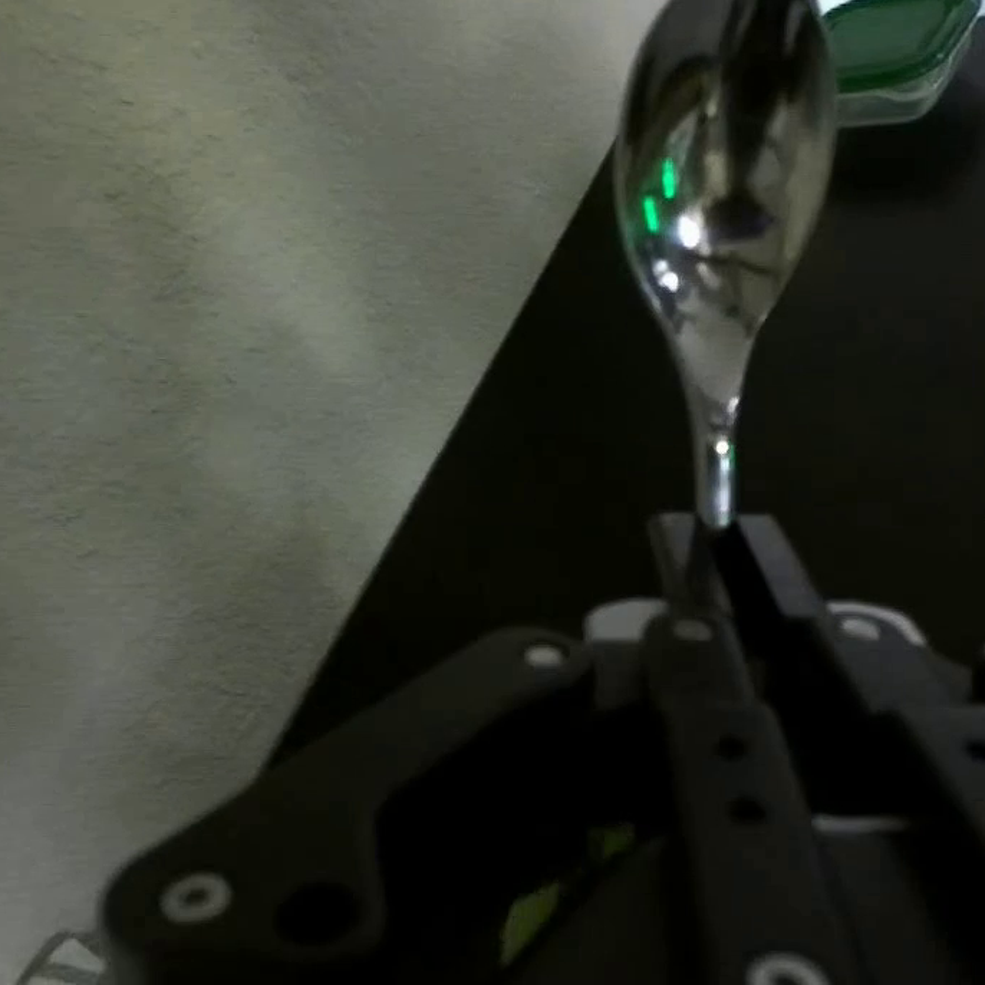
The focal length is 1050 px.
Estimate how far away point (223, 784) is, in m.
0.39
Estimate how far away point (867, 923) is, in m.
0.08
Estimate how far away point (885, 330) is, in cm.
43.0
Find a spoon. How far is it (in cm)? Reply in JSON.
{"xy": [725, 135], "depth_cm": 16.4}
